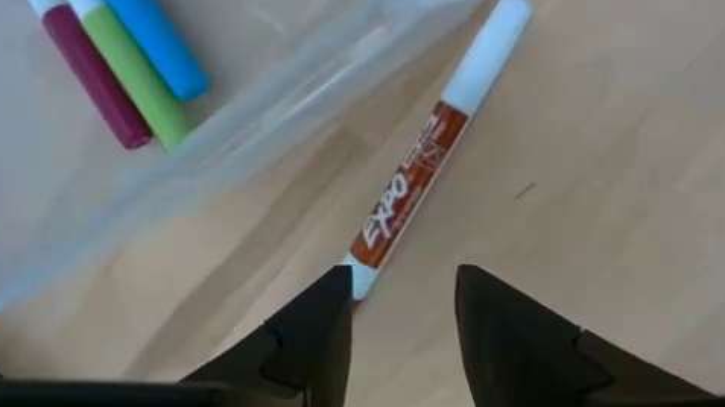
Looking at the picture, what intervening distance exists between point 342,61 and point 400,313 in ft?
0.245

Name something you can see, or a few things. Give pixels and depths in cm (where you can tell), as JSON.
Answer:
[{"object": "clear bin", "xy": [148, 176]}, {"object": "red marker", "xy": [423, 176], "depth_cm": 13.3}, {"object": "worktop", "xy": [648, 184], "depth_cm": 12.9}]

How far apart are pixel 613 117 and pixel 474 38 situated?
0.041 meters

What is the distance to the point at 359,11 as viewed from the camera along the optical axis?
13.4 centimetres

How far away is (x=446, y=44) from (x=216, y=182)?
0.079 metres

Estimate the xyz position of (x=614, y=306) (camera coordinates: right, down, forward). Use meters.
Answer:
(0.068, 0.028, 0.135)

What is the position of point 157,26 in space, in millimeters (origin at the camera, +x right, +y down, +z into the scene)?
(-57, -49, 133)

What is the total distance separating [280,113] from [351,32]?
0.031 meters

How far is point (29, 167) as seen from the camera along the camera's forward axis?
0.538ft

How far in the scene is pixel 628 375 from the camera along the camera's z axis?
62 mm

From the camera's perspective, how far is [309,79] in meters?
0.140

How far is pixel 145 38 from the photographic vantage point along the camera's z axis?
0.133 meters

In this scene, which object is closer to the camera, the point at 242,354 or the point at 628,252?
the point at 242,354

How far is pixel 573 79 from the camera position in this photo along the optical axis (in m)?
0.128

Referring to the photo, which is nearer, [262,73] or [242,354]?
[242,354]

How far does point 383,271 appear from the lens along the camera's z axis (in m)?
0.145

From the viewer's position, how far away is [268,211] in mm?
149

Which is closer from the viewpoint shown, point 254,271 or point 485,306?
point 485,306
